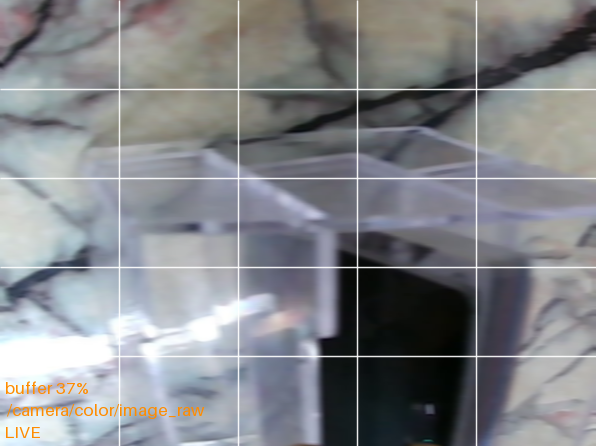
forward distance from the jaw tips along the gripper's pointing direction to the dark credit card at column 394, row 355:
0.8 cm
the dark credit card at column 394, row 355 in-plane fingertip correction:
Right: 0.2 cm / up: 1.1 cm
